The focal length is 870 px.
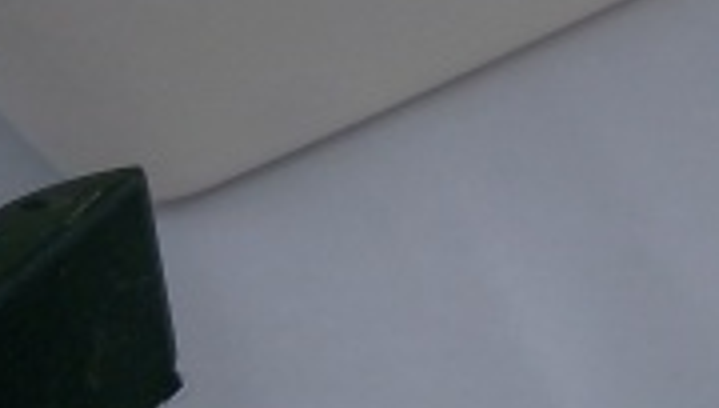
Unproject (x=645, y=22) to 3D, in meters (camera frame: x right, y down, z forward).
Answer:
(0.093, -0.059, 0.272)

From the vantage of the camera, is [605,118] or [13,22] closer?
[13,22]

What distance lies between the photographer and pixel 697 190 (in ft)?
0.788

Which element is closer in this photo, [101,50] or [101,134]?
[101,50]

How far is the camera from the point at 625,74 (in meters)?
0.263

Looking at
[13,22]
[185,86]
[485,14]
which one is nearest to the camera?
[13,22]

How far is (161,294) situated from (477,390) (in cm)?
14.5

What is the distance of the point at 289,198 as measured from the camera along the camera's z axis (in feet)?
0.855

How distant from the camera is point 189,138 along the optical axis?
0.769 ft

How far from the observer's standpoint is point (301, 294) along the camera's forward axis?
0.804ft

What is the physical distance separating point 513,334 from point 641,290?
3.7 centimetres

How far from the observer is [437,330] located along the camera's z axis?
23.3 centimetres

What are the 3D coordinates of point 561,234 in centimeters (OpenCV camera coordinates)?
(5.7, 0.9, 24.1)

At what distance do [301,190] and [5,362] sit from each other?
19.0 cm

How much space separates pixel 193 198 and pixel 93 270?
18.4 centimetres

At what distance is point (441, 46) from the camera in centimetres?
24.5

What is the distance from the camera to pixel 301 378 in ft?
0.767

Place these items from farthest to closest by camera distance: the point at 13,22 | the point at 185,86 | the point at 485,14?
1. the point at 485,14
2. the point at 185,86
3. the point at 13,22

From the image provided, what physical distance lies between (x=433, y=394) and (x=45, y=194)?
0.152 metres

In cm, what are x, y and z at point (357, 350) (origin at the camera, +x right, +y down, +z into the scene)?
(0.0, 3.9, 23.5)

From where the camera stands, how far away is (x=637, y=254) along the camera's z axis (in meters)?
0.234

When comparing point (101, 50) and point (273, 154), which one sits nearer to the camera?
point (101, 50)

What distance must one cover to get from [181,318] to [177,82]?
0.222 feet
